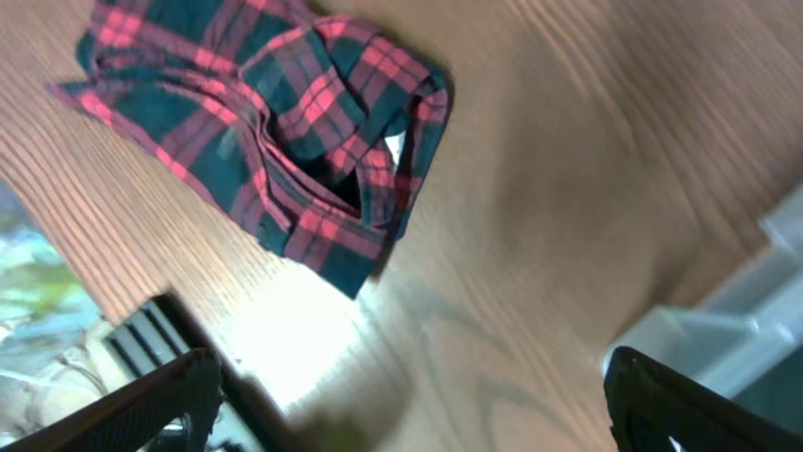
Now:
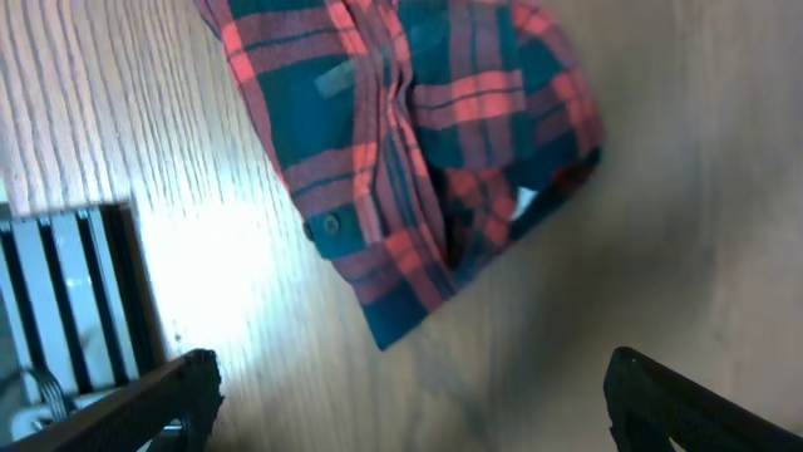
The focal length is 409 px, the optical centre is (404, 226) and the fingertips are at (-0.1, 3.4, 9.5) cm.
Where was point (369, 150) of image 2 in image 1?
[261, 174]
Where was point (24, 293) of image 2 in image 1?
[136, 369]
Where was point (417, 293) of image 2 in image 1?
[348, 247]
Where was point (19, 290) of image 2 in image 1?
[133, 370]
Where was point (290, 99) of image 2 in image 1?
[210, 171]
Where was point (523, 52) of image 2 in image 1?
[334, 51]
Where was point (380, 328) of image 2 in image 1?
[341, 284]
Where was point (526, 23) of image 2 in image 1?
[330, 32]
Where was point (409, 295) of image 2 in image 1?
[343, 251]
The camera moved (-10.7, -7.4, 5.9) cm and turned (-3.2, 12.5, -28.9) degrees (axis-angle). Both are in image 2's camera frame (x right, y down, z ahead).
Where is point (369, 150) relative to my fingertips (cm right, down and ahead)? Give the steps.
Same point in image 1: (261, 174)
Lens distortion: small
With the camera's turn undone = (261, 174) rotated by (3.2, -12.5, 28.9) degrees = (208, 51)
Disparity in x = 208 - 369 = -161 px
Pixels from centre = 208 - 404 = -196 px
Depth = (focal length * move right - pixels from centre * move ahead) / disparity = (409 * (-10.7) - (-196) * 5.9) / (-161) = (-4376.3 - (-1156.4)) / (-161) = -3219.9 / (-161) = 20.0 cm
Right of the camera = (x - centre x) * depth / focal length = (369 - 404) * 20.0 / 409 = -1.7 cm
Down from the camera = (y - centre y) * depth / focal length = (150 - 226) * 20.0 / 409 = -3.7 cm
From the fingertips = (right, down, depth) - fingertips = (-1.7, -3.7, 20.0) - (-0.1, 3.4, 9.5) = (-1.6, -7.1, 10.5) cm
Between the fingers? no
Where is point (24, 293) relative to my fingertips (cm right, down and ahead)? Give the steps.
Same point in image 1: (136, 369)
Lens distortion: small
With the camera's turn undone = (136, 369) rotated by (3.2, -12.5, 28.9) degrees = (-50, 171)
Disparity in y = 171 - 293 = -122 px
Pixels from centre = 171 - 226 = -55 px
Depth = (focal length * move down - pixels from centre * move ahead) / disparity = (409 * (-7.4) - (-55) * 5.9) / (-122) = (-3026.6 - (-324.5)) / (-122) = -2702.1 / (-122) = 22.1 cm
Right of the camera ~ -20.8 cm
Down from the camera ~ 3.7 cm
From the fingertips = (right, down, depth) - fingertips = (-20.8, 3.7, 22.1) - (-0.1, 3.4, 9.5) = (-20.7, 0.3, 12.6) cm
Between the fingers? no
